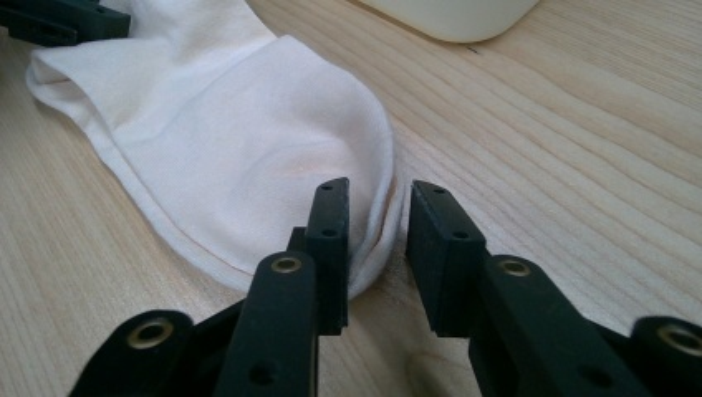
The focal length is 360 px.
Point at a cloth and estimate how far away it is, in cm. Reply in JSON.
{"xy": [225, 119], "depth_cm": 13.2}
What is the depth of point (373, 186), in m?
0.10
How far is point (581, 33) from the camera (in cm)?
14.7
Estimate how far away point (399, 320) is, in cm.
10.0
